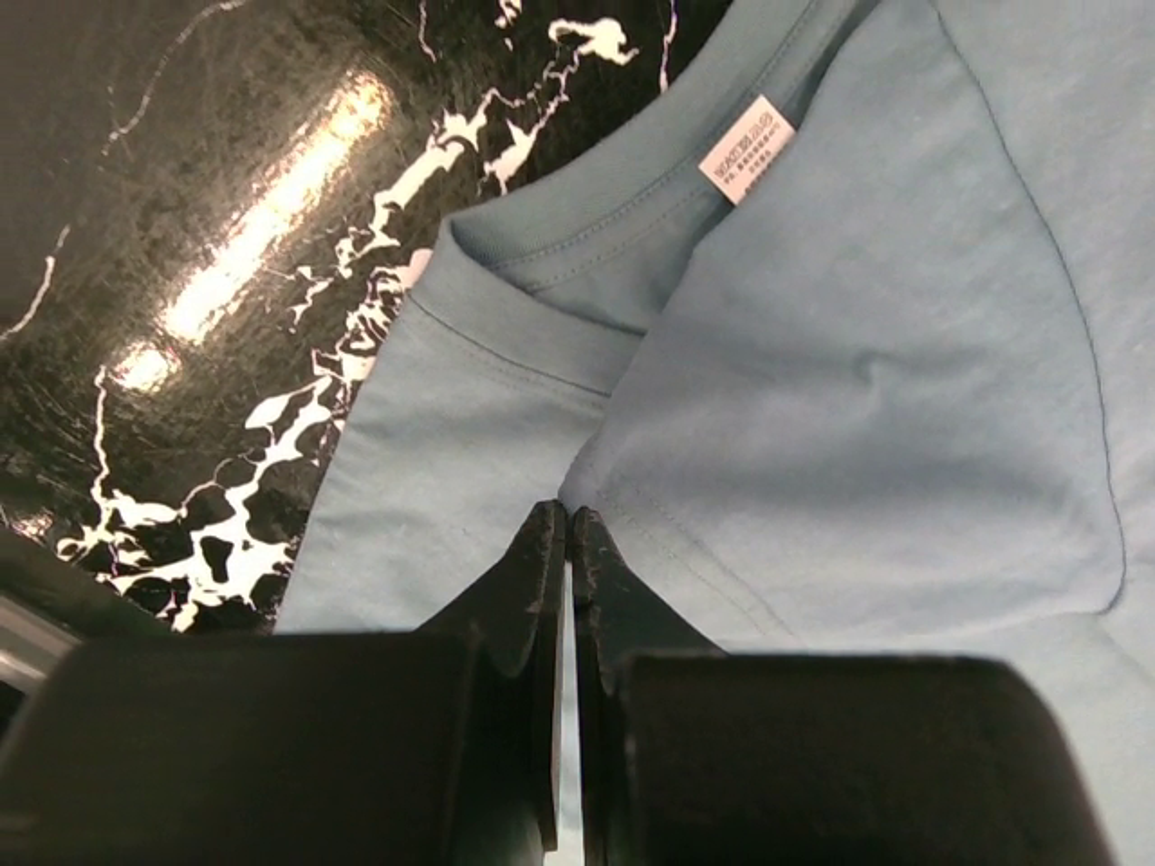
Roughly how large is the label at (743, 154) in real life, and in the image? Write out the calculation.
True size ≈ 2.6 cm
Opposite edges: (717, 186), (779, 113)
Size in the image = √((779 − 717)² + (186 − 113)²) = 96 px
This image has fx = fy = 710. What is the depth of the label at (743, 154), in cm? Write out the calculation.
Depth = focal length × true size / size in the image = 710 × 2.6 / 96 = 19.2 cm
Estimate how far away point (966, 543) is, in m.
0.237
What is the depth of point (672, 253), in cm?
21.1
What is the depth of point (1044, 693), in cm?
29.2
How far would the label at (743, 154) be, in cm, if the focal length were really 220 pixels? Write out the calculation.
Depth = focal length × true size / size in the image = 220 × 2.6 / 96 = 6.0 cm
